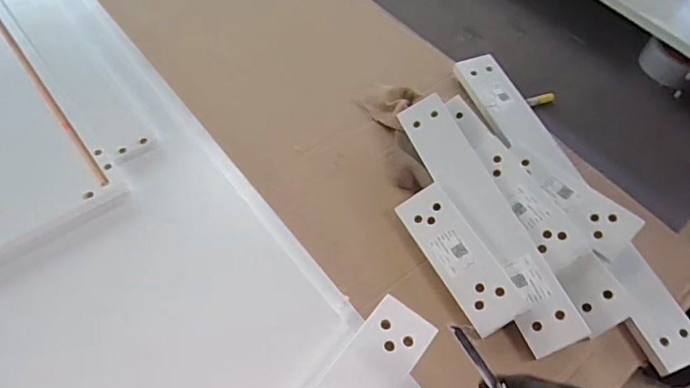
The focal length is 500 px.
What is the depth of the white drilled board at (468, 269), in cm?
64.3
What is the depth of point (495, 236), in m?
0.656
